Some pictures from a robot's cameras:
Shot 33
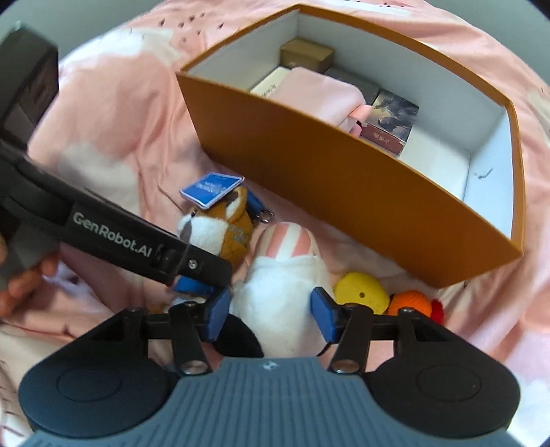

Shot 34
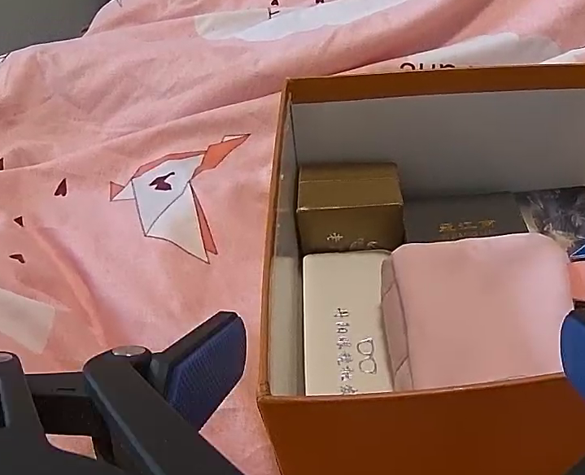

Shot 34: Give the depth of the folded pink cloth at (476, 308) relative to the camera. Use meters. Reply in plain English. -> The scene depth at the folded pink cloth at (476, 308) is 0.260 m.
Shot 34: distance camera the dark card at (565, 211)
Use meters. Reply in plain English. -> The camera sees the dark card at (565, 211) at a depth of 0.359 m.
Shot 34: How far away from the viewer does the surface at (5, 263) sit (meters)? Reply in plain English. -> From the lens, the surface at (5, 263) is about 0.329 m away.
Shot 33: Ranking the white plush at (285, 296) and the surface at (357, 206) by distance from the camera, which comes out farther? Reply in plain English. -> Looking at the white plush at (285, 296) and the surface at (357, 206), the one further back is the surface at (357, 206).
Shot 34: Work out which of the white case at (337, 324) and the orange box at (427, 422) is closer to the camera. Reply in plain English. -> Depth-wise, of the white case at (337, 324) and the orange box at (427, 422), the nearer is the orange box.
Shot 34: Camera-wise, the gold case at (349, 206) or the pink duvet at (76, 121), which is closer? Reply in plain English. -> Between the pink duvet at (76, 121) and the gold case at (349, 206), the nearer to the camera turns out to be the gold case.
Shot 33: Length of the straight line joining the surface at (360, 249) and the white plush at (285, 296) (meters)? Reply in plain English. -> distance from the surface at (360, 249) to the white plush at (285, 296) is roughly 0.135 m
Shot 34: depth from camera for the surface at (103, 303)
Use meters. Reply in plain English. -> The surface at (103, 303) is at a depth of 0.344 m.
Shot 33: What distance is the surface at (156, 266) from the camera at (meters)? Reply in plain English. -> The surface at (156, 266) sits 0.108 m from the camera.
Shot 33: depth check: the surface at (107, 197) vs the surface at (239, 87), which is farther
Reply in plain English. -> Of the pair the surface at (107, 197) and the surface at (239, 87), the one farther out is the surface at (239, 87).
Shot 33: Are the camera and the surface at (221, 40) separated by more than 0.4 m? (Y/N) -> N.
